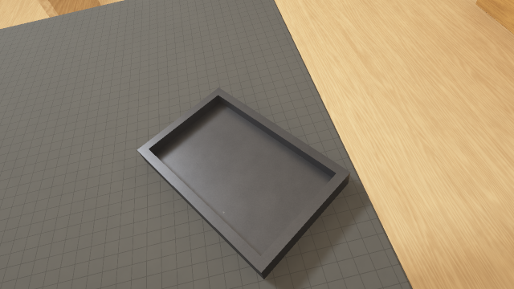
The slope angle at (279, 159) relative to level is 0 deg.
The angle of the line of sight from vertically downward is 37 deg.
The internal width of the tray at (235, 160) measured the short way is 80 millimetres.
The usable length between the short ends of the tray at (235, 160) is 132 millimetres.
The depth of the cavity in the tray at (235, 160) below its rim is 10 millimetres.
